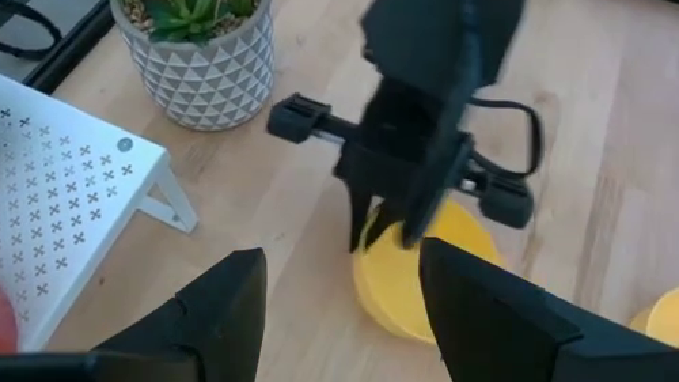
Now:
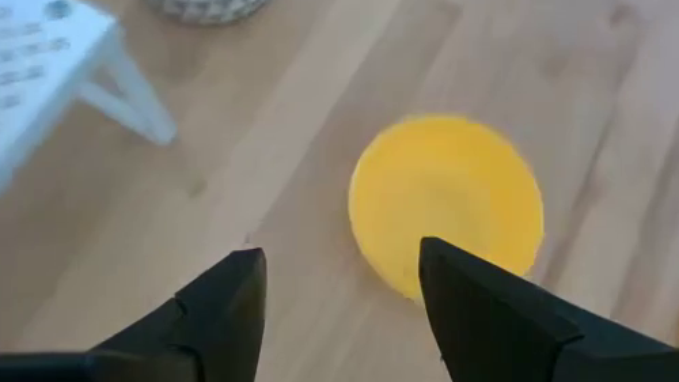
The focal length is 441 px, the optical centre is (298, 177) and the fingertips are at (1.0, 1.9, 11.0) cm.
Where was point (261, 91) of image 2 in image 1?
[263, 181]
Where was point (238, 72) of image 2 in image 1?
[243, 167]
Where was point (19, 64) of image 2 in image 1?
[99, 187]
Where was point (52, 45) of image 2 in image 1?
[122, 171]
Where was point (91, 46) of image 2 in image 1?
[150, 170]
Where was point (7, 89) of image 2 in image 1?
[93, 205]
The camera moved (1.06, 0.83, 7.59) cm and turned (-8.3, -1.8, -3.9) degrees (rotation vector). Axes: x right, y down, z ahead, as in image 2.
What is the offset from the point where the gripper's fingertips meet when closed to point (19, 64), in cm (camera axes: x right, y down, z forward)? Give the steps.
In image 1: (99, 187)
Lens distortion: small
Corrected for the turn = (99, 187) rotated by (8.3, 1.8, 3.9) degrees = (116, 110)
Parallax in x = 116 − 19 = 97 px
Pixels from centre = 116 − 298 = -182 px
Depth = (focal length × move right − pixels from centre × move ahead) ÷ parallax = (441 × 1.06 − (-182) × 7.59) ÷ 97 = (467.46 − (-1381.38)) ÷ 97 = 1848.84 ÷ 97 = 19.1 cm
Right of the camera = (x − centre x) × depth ÷ focal length = (19 − 298) × 19.1 ÷ 441 = -12.1 cm
Down from the camera = (y − centre y) × depth ÷ focal length = (64 − 177) × 19.1 ÷ 441 = -4.9 cm
Offset = (right, down, depth) − fingertips = (-12.1, -4.9, 19.1) − (1.0, 1.9, 11.0) = (-13.1, -6.8, 8.1) cm
Is that point where the fingertips would close? no
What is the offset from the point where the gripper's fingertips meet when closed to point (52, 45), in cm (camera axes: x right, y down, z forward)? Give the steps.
In image 1: (122, 171)
Lens distortion: small
Corrected for the turn = (122, 171) rotated by (8.3, 1.8, 3.9) degrees = (138, 95)
Parallax in x = 138 − 52 = 86 px
Pixels from centre = 138 − 298 = -160 px
Depth = (focal length × move right − pixels from centre × move ahead) ÷ parallax = (441 × 1.06 − (-160) × 7.59) ÷ 86 = (467.46 − (-1214.4)) ÷ 86 = 1681.86 ÷ 86 = 19.6 cm
Right of the camera = (x − centre x) × depth ÷ focal length = (52 − 298) × 19.6 ÷ 441 = -10.9 cm
Down from the camera = (y − centre y) × depth ÷ focal length = (45 − 177) × 19.6 ÷ 441 = -5.9 cm
Offset = (right, down, depth) − fingertips = (-10.9, -5.9, 19.6) − (1.0, 1.9, 11.0) = (-11.9, -7.8, 8.6) cm
Is that point where the fingertips would close? no
